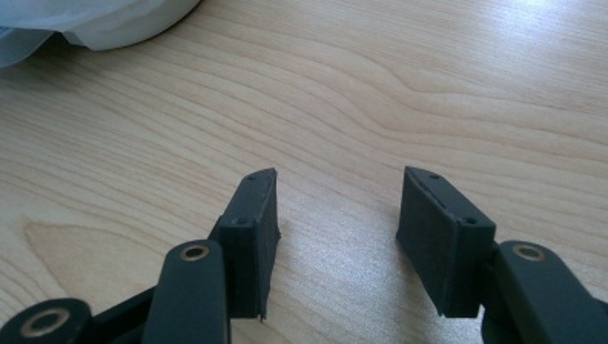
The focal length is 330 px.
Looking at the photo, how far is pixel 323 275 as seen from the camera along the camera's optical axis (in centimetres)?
10.6

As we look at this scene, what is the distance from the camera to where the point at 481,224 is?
0.223 feet

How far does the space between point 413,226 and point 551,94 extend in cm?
10.4

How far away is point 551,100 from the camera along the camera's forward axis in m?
0.138

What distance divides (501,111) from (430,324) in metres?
0.092

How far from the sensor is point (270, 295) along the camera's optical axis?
10.3 centimetres

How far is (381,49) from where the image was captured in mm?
162

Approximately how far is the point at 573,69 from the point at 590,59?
0.012 meters

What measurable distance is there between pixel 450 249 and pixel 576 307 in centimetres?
2.3

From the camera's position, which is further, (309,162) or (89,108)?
(89,108)

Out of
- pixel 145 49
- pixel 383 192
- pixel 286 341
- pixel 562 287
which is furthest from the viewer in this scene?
pixel 145 49

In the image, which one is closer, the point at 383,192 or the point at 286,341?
the point at 286,341

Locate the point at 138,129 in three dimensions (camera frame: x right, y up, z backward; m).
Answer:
(-0.071, 0.018, -0.145)

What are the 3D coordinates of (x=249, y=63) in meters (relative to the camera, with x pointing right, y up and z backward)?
(-0.026, 0.053, -0.163)

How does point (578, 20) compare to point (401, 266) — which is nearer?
point (401, 266)

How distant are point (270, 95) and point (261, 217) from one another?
88mm

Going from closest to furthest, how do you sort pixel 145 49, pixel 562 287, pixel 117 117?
pixel 562 287 < pixel 117 117 < pixel 145 49

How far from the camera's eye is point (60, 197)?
0.129 m

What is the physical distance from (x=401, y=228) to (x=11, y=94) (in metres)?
0.190

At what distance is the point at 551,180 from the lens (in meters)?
0.118

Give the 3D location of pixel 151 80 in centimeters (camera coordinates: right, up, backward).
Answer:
(-7.3, 4.4, -16.2)

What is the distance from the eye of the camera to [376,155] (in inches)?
5.09

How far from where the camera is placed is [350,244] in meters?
0.111
